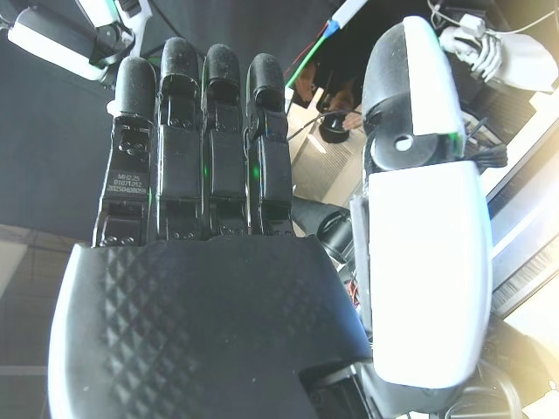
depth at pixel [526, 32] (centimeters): 67.9
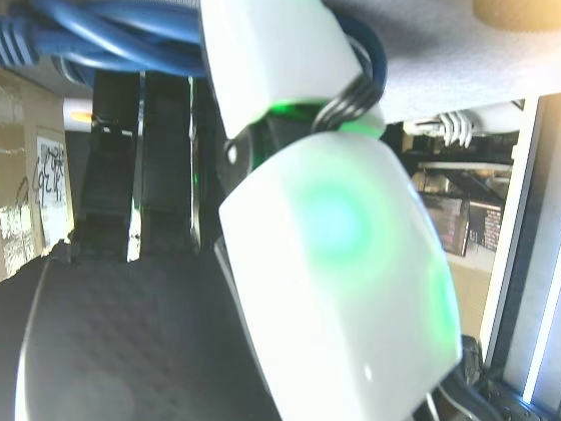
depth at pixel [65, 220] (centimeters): 29.7
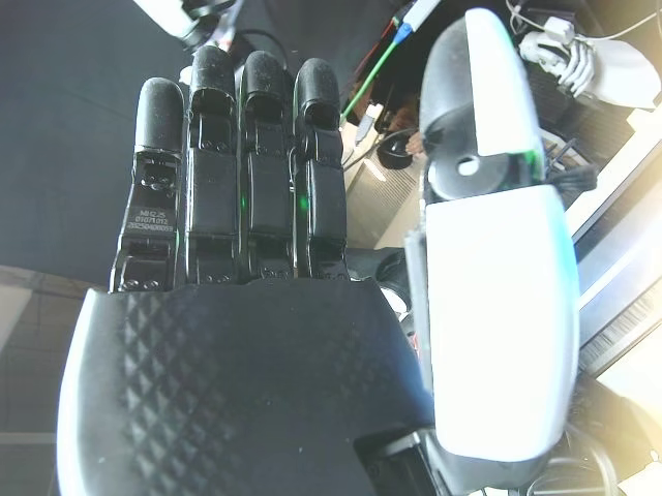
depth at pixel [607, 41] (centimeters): 71.9
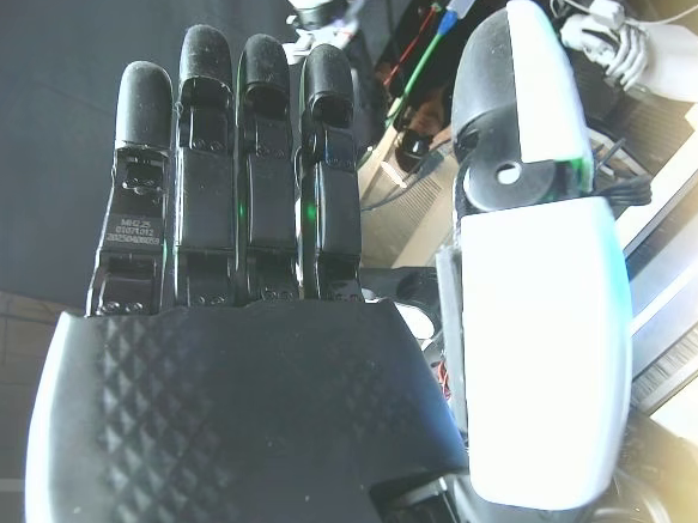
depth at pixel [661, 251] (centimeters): 36.8
